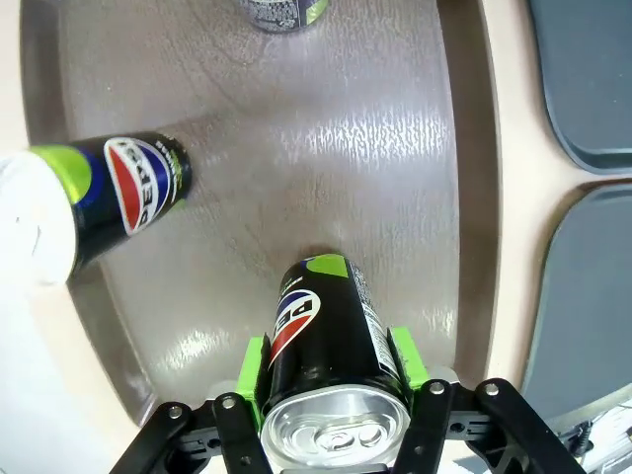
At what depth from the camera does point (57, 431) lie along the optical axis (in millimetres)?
305

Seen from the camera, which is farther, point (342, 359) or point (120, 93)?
point (120, 93)

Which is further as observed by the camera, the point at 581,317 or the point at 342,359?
the point at 581,317

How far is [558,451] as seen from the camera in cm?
6.5

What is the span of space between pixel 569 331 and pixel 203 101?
13.03 inches

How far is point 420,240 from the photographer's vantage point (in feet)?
0.724

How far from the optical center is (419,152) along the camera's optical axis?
20.2 centimetres

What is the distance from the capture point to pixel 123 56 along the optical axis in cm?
17.9

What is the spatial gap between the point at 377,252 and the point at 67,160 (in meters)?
0.178

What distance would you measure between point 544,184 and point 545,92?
0.063m

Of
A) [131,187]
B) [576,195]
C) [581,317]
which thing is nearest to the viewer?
[131,187]

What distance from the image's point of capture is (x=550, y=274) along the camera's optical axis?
229mm

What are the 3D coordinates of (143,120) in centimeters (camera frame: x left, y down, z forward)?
(10.5, -7.4, 19.3)

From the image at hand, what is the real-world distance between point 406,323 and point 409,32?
18.9cm

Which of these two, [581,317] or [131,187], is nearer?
[131,187]

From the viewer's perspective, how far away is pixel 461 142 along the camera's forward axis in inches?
7.83

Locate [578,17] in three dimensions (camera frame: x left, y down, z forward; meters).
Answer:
(-0.186, -0.159, 0.167)

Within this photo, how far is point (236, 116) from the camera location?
0.636 ft

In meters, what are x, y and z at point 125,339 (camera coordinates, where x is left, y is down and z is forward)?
(0.148, 0.076, 0.246)

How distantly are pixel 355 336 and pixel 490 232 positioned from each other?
0.127 m

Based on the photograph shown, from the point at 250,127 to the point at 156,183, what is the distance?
0.224 ft

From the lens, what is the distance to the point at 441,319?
241mm

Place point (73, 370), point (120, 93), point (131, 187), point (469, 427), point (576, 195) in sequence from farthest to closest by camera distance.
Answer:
1. point (73, 370)
2. point (576, 195)
3. point (120, 93)
4. point (131, 187)
5. point (469, 427)
